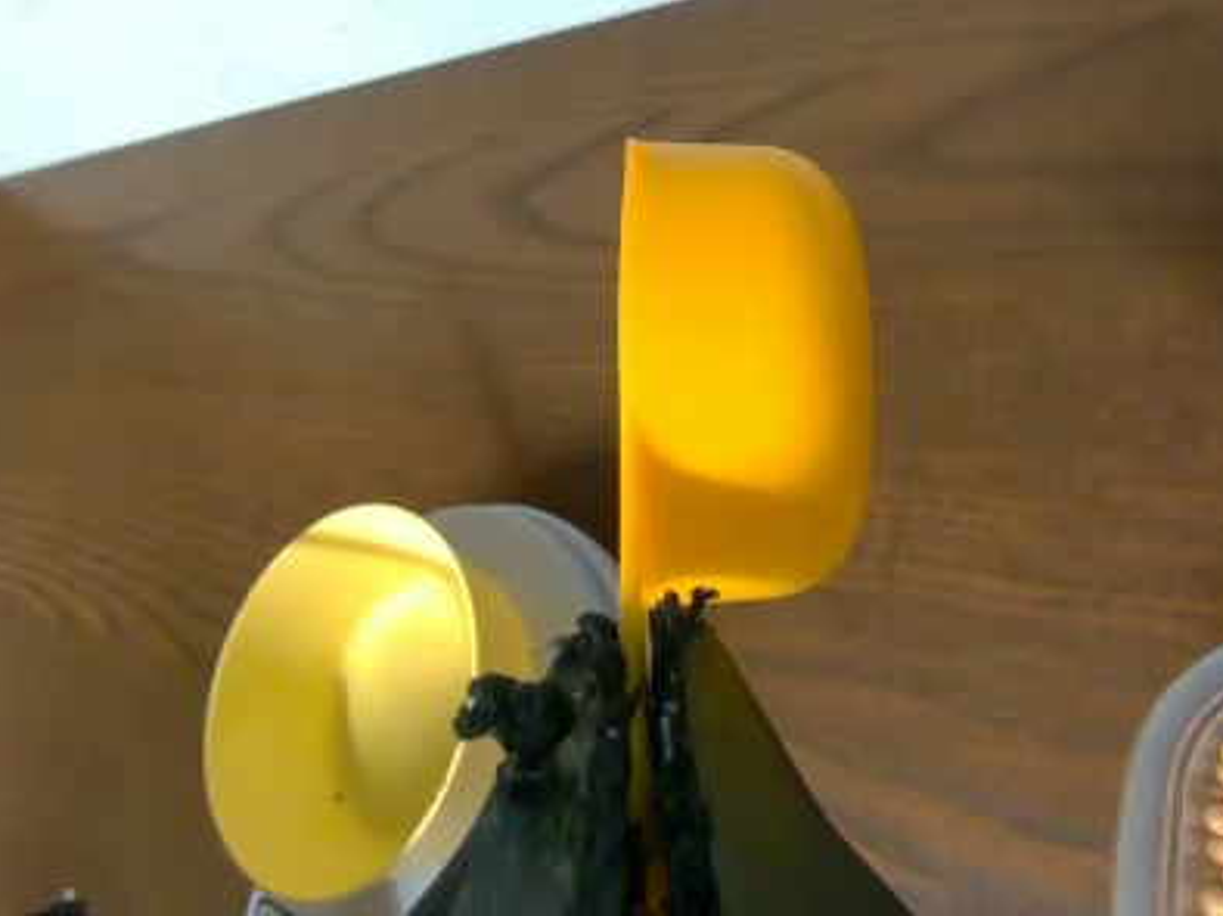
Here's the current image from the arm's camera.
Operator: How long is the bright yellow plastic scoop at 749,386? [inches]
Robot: 1.9 in
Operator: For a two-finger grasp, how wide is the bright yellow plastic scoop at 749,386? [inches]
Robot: 1.0 in
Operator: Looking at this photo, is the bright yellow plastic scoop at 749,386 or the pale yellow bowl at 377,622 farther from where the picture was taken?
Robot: the pale yellow bowl
